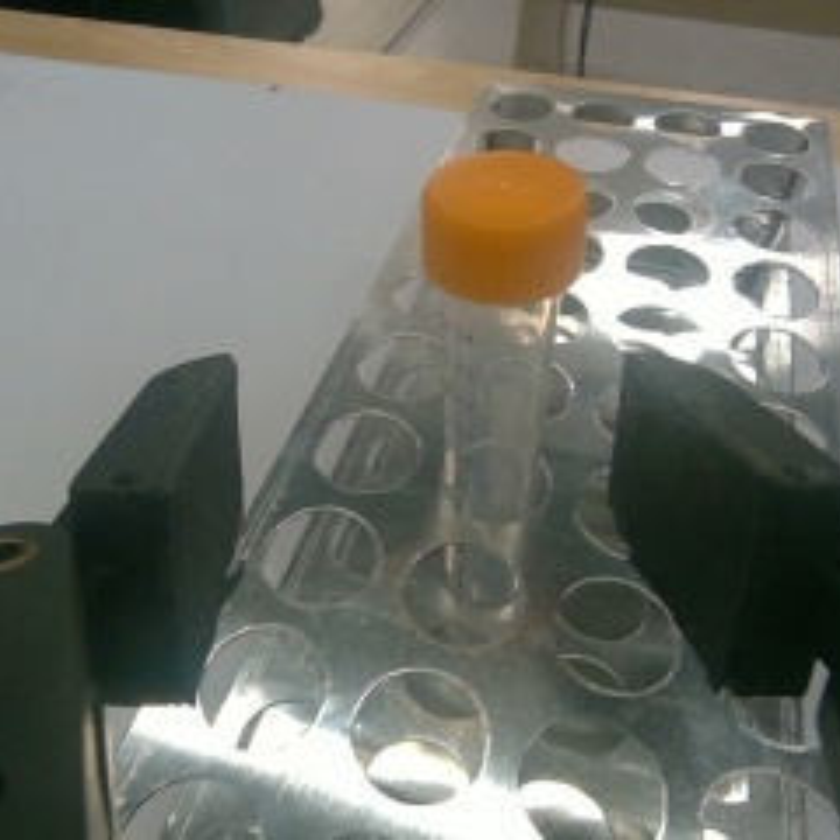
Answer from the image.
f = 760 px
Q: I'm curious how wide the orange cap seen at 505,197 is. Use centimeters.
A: About 1.9 cm across.
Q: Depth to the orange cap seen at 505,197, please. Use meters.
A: Roughly 0.094 m from the viewpoint.
